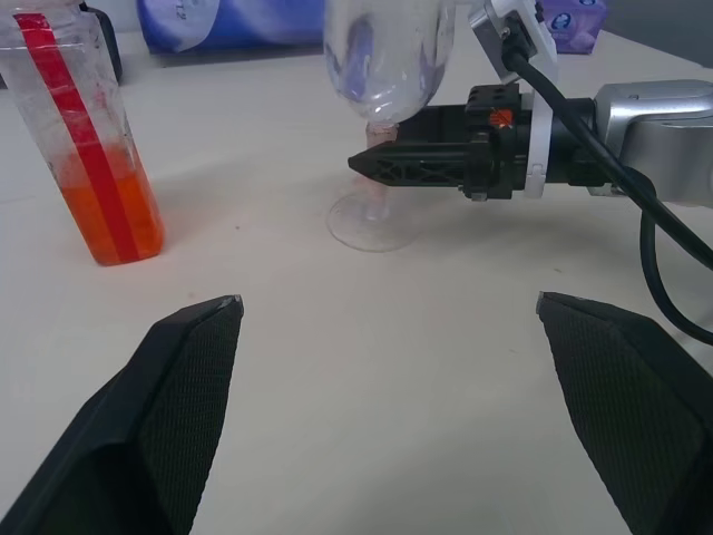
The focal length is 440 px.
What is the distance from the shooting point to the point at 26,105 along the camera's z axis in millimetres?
203

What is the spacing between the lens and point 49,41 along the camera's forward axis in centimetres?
19.2

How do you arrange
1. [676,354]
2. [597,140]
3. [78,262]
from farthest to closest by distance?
1. [78,262]
2. [597,140]
3. [676,354]

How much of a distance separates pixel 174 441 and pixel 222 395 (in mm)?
23

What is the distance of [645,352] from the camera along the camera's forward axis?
69mm

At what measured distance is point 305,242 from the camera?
0.296 meters

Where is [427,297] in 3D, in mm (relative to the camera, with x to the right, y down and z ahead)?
(39, 17, 260)

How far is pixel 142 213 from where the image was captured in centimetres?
26.3

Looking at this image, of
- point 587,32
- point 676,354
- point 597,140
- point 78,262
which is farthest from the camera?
point 587,32

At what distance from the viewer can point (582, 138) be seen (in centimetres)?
20.7

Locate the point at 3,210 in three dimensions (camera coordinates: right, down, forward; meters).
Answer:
(-0.253, -0.041, 0.307)

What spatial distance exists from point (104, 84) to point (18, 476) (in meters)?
0.181

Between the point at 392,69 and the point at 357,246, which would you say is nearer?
the point at 392,69

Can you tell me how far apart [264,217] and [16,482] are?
7.80 inches

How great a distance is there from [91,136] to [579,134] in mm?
240

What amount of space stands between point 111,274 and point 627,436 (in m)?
0.279

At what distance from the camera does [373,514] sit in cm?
16.8

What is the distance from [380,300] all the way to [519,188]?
10.0 centimetres

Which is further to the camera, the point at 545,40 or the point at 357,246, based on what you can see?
the point at 357,246

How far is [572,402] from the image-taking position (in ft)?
0.295

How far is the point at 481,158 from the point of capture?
0.768 ft

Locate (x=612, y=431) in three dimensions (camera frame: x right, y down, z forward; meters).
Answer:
(0.043, 0.028, 0.075)

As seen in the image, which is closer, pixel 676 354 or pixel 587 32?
pixel 676 354
